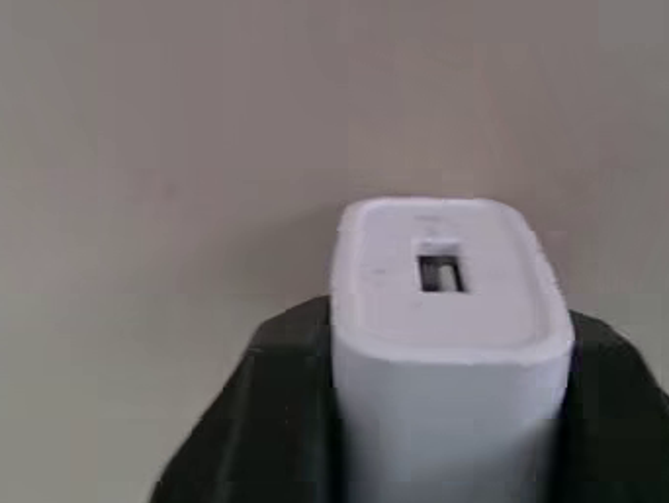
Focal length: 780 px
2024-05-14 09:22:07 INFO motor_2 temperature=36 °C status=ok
Which is farther from the spot the photo was taken from, point (x=151, y=151) or the white charger at pixel (x=441, y=378)? Format: JSON
Answer:
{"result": "point (x=151, y=151)"}
which is nearer, point (x=315, y=163) or point (x=531, y=359)
Format: JSON
Answer:
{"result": "point (x=531, y=359)"}
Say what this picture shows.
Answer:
A white, rounded block with a small rectangular port, which looks like a USB charger, sits between dark gripper fingers in front of a plain, greyish surface.
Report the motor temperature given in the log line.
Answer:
The motor temperature in the log is 36 °C.
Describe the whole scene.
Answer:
A white plastic block with rounded corners, probably a USB charger, is at the lower part of the view, with a small dark rectangular slot in its top face. Black gripper fingers are on either side of it. The background is a plain, blurry grey-beige surface with nothing else distinct on it.
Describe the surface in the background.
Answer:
It is a plain, smooth-looking surface in a dull grey-beige colour.
